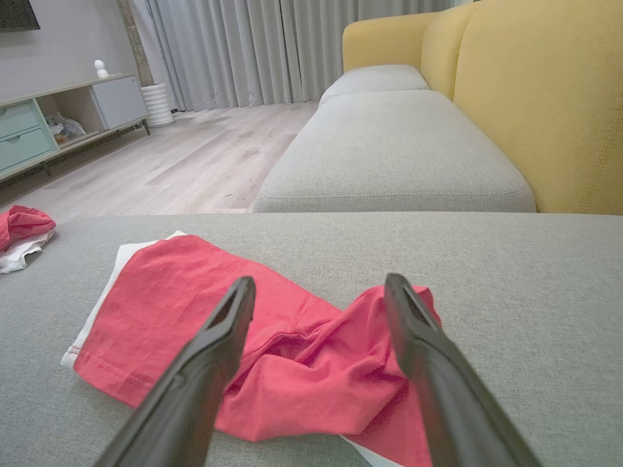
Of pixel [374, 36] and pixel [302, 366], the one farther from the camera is pixel [374, 36].
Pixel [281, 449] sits 0.20 m from the camera.
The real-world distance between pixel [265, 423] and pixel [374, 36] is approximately 3.00 m.
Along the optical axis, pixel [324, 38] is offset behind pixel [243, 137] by 0.83 m.
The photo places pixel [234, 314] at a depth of 0.09 m.
